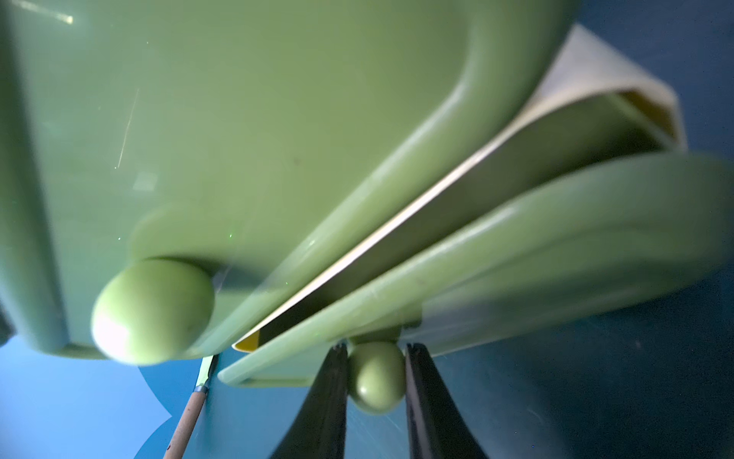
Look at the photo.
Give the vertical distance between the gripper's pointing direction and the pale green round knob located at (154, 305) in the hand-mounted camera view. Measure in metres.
up by 0.048

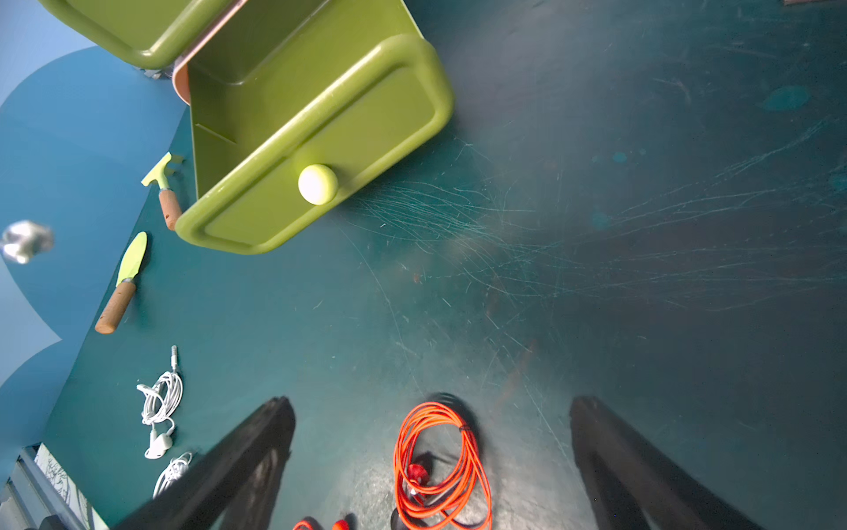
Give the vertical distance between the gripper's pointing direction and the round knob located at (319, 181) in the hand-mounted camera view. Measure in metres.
up by 0.041

